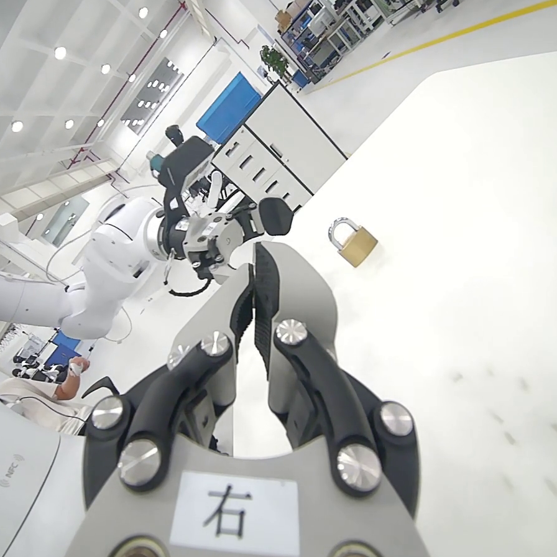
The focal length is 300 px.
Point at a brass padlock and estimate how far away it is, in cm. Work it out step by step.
Pixel: (360, 243)
Edges: (339, 251), (361, 227)
Size in the image = sqrt((361 - 339)^2 + (251 - 227)^2) = 33 px
True size ≈ 4.0 cm
Distance from the camera = focal length * true size / size in the image = 300 * 4.0 / 33 = 36.4 cm
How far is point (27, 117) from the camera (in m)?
4.55
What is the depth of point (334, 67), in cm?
564.7
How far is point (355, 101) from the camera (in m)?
3.51
